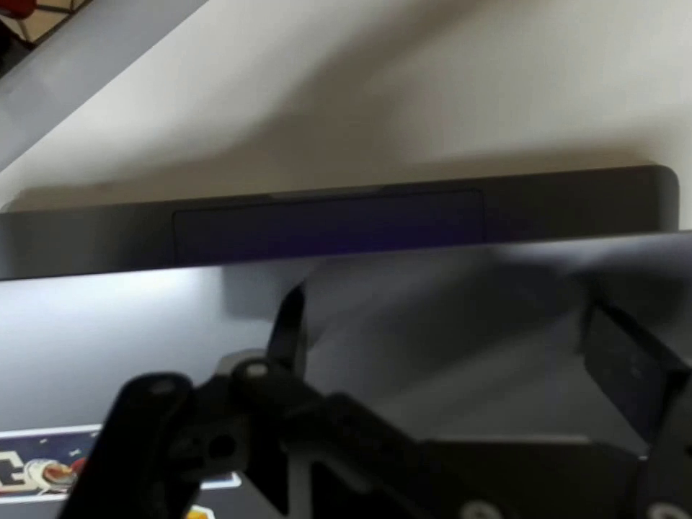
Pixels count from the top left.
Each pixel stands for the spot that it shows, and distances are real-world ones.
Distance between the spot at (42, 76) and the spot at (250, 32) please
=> 9.1 centimetres
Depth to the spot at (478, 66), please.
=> 22.5 centimetres
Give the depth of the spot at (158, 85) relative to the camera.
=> 22.7 centimetres
